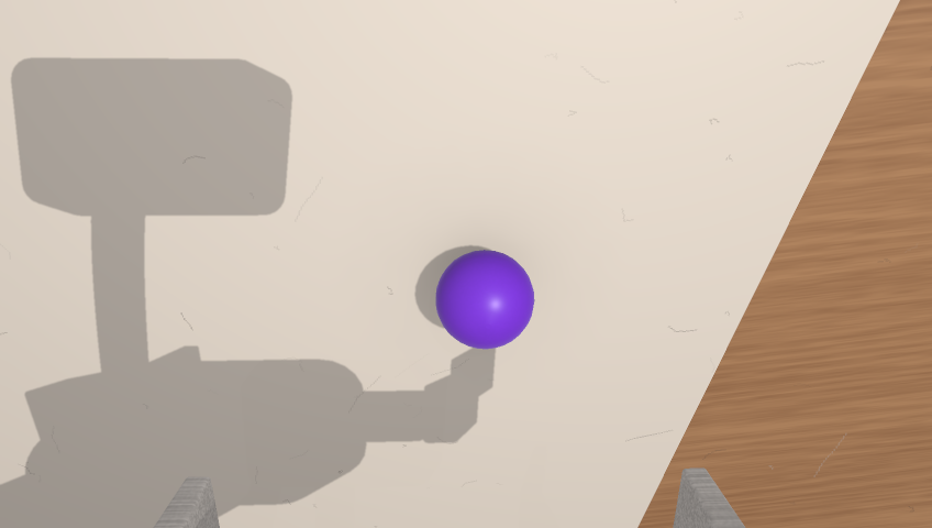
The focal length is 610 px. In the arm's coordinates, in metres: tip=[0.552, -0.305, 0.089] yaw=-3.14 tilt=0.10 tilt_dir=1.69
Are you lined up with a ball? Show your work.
Ball: pixel (485, 299)
Where the gripper would land: (445, 325)
Error right in the image ≈ 0.012 m
Error up in the image ≈ 0.013 m
Image right, in the arm's axes = (cos(yaw), sin(yaw)) = (cos(-3.14), sin(-3.14)) = (-1.000, -0.002)
Image up, in the arm's axes = (-sin(yaw), cos(yaw)) = (0.002, -1.000)
Move = error right · image right + error up · image up = 0.012 · (-1.000, -0.002) + 0.013 · (0.002, -1.000) = (-0.012, -0.013) m
Goal = tip + move = (0.552, -0.305) + (-0.012, -0.013) = (0.540, -0.318) m
Distance to move = √((-0.012)² + (-0.013)²) = 0.018 m
Lined up (within 0.02 m)? 0.018 < 0.02, so yes
